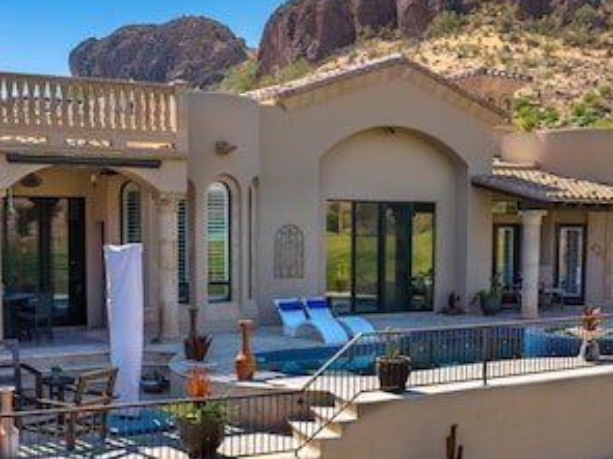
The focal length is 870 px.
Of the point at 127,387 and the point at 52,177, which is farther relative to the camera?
the point at 52,177

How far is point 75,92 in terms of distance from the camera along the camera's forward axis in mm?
15694

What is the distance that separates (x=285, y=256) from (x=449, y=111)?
18.8ft

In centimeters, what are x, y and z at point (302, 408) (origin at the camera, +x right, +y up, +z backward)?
(-6, -240, -1152)

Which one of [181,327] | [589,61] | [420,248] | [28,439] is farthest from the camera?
[589,61]

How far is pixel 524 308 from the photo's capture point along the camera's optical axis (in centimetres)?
2094

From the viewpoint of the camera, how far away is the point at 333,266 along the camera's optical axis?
66.5 feet

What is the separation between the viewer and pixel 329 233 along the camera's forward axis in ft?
66.3

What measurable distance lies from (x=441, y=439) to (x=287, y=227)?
8.58m

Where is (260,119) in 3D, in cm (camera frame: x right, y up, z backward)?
(-99, 235, -1874)

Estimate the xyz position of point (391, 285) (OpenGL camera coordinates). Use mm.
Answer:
(2063, -1379, -21193)

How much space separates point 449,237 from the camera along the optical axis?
2195 centimetres

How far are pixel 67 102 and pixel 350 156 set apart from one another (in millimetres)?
7297

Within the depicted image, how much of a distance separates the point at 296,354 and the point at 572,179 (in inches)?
459

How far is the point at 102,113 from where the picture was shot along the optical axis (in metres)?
15.9

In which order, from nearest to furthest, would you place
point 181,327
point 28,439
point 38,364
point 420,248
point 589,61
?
1. point 28,439
2. point 38,364
3. point 181,327
4. point 420,248
5. point 589,61

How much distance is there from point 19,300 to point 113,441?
6164 mm

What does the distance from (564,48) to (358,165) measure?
5428 centimetres

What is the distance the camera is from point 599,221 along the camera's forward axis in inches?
920

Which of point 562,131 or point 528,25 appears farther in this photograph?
point 528,25

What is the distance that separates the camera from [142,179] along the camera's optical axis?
1610 centimetres

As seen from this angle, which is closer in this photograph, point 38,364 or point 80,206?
point 38,364

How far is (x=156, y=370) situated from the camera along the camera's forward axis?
49.2 ft
